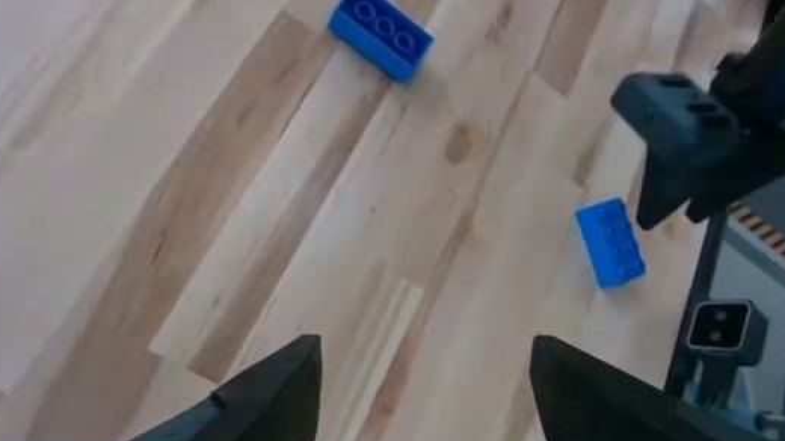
With y measured upward from the image's bottom edge, is the y of the small blue studded plastic brick near [604, 219] greater than the y of the blue block near [385, 37]?
No.
Two claims: the small blue studded plastic brick near [604, 219] is to the left of the blue block near [385, 37], or the small blue studded plastic brick near [604, 219] is to the right of the blue block near [385, 37], from the camera's view. Which direction appears in the true claim: left or right?
Right.
Looking through the camera, which side of the small blue studded plastic brick near [604, 219] does the blue block near [385, 37] sit on, left or right?
Left.
